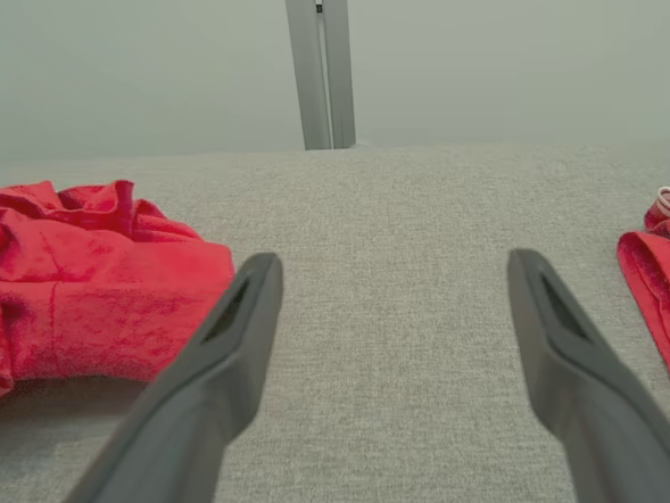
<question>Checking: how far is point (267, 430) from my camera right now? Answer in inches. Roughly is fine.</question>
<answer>9 in from the camera.</answer>
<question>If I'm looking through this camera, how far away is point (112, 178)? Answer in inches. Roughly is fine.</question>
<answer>Close to 18 in.</answer>
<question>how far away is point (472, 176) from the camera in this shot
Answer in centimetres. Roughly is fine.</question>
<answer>The depth is 41 cm.</answer>
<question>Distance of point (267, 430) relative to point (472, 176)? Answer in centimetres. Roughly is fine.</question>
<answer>25 cm or so.</answer>
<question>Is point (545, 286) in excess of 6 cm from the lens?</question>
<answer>yes</answer>
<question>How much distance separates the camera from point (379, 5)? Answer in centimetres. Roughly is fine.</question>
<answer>68 cm from the camera.</answer>
